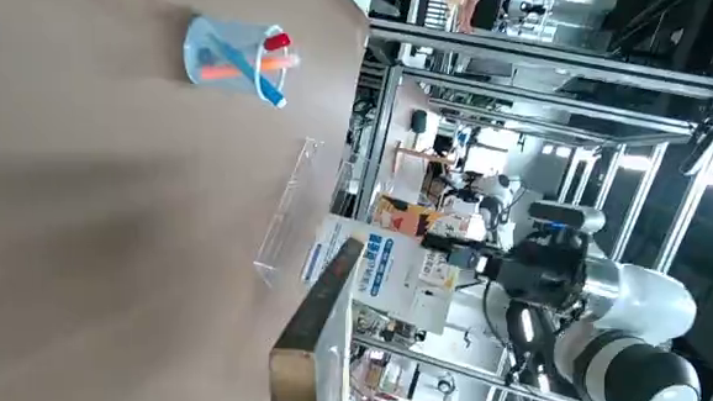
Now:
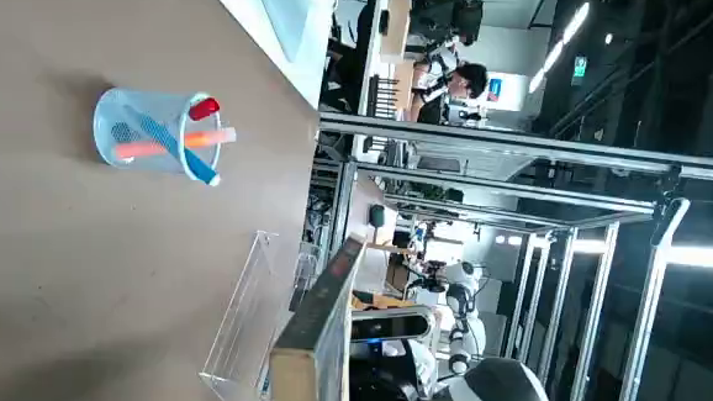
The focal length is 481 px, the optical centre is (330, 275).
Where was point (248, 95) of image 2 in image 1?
[305, 8]
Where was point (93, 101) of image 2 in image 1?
[184, 30]
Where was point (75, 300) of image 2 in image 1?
[169, 196]
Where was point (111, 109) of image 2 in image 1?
[198, 36]
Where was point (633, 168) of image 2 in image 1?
[678, 92]
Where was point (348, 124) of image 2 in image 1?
[396, 31]
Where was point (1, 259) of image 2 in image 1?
[124, 163]
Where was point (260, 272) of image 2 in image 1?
[307, 175]
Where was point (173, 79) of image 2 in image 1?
[243, 1]
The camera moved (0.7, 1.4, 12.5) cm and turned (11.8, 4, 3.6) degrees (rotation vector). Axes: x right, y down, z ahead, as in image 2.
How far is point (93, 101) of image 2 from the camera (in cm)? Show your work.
Match in image 1: (184, 30)
Lens distortion: small
Corrected for the turn = (184, 30) rotated by (-11.8, -4, -3.6) degrees = (148, 150)
Parallax in x = 148 - 93 = 55 px
Pixels from centre = 148 - 330 = -182 px
Depth = (focal length · move right - pixels from centre · move ahead) / parallax = (481 · 0.7 - (-182) · 12.5) / 55 = (336.7 - (-2275)) / 55 = 2611.7 / 55 = 47.5 cm
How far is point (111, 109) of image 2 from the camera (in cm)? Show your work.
Match in image 1: (198, 36)
Lens distortion: small
Corrected for the turn = (198, 36) rotated by (-11.8, -4, -3.6) degrees = (161, 155)
Parallax in x = 161 - 111 = 50 px
Pixels from centre = 161 - 330 = -169 px
Depth = (focal length · move right - pixels from centre · move ahead) / parallax = (481 · 0.7 - (-169) · 12.5) / 50 = (336.7 - (-2112.5)) / 50 = 2449.2 / 50 = 49.0 cm
